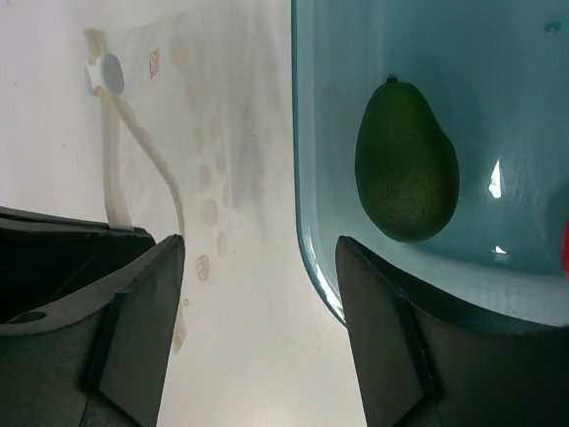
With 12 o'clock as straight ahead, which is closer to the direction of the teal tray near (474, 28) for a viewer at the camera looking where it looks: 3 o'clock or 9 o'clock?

3 o'clock

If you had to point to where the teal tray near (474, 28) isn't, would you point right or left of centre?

left

